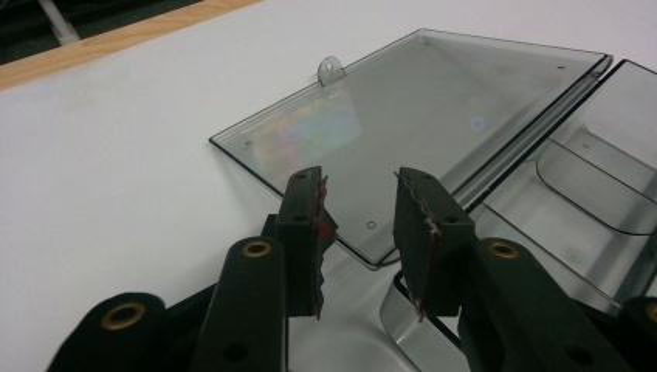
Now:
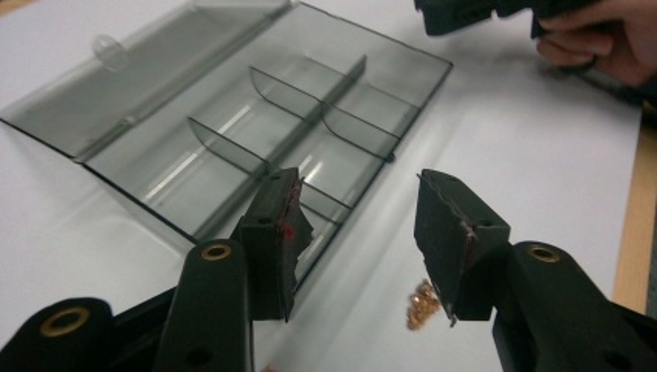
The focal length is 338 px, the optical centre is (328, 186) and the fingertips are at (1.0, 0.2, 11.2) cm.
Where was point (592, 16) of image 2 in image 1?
out of view
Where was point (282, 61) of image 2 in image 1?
[568, 132]
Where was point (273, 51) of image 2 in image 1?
[571, 120]
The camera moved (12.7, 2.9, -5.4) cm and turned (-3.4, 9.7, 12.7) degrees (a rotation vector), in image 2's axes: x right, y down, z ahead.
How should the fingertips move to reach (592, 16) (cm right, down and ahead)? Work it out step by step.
In image 1: out of view, so can't triangulate
Depth ~ 20.8 cm
Right of the camera ~ 16.4 cm
Down from the camera ~ -10.6 cm
From the fingertips = (right, down, depth) - fingertips = (16.4, -10.6, 20.8) - (1.0, 0.2, 11.2) = (15.4, -10.8, 9.6) cm
Is that point where the fingertips would close? no
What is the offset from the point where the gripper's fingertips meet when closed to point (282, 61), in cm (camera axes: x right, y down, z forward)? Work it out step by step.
In image 1: (568, 132)
Lens distortion: small
Without the rotation = (568, 132) rotated by (3.4, -9.7, -12.7) degrees = (476, 76)
Disparity in x = 476 - 282 = 194 px
Pixels from centre = 476 - 328 = 148 px
Depth = (focal length * move right - pixels from centre * move ahead) / disparity = (338 * 12.7 - 148 * (-5.4)) / 194 = (4292.6 - (-799.2)) / 194 = 5091.8 / 194 = 26.2 cm
Right of the camera = (x - centre x) * depth / focal length = (282 - 328) * 26.2 / 338 = -3.6 cm
Down from the camera = (y - centre y) * depth / focal length = (61 - 186) * 26.2 / 338 = -9.7 cm
From the fingertips = (right, down, depth) - fingertips = (-3.6, -9.7, 26.2) - (1.0, 0.2, 11.2) = (-4.6, -9.9, 15.0) cm
Is that point where the fingertips would close? no
